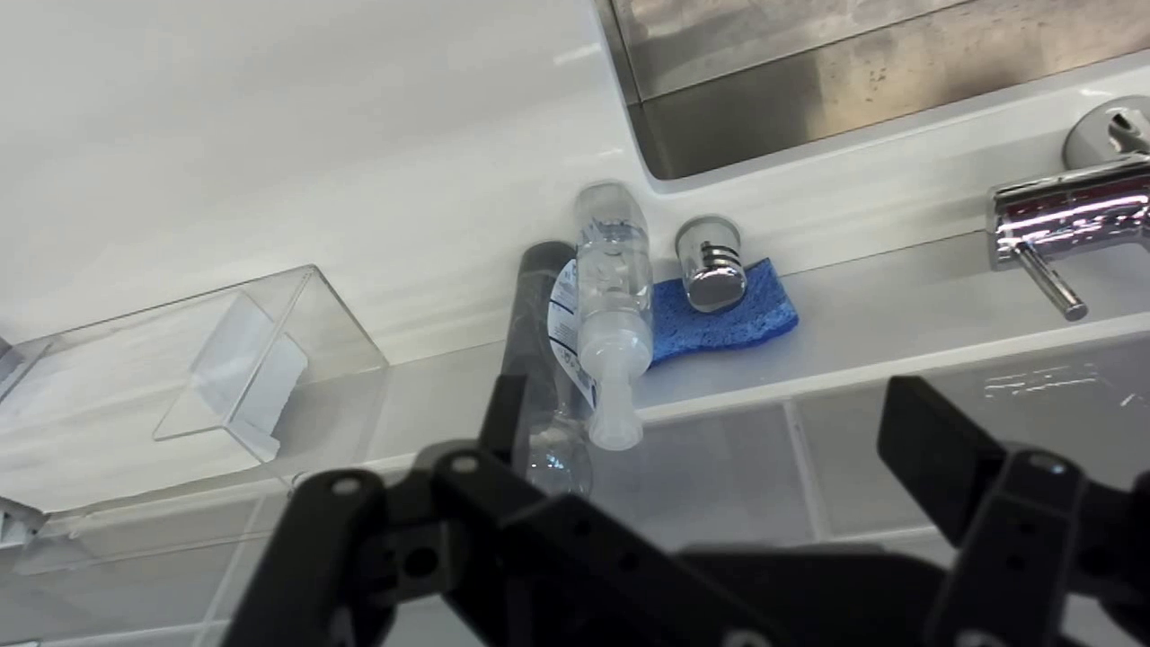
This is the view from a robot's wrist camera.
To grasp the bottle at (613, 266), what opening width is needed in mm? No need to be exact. 41
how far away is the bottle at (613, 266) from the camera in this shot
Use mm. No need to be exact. 397
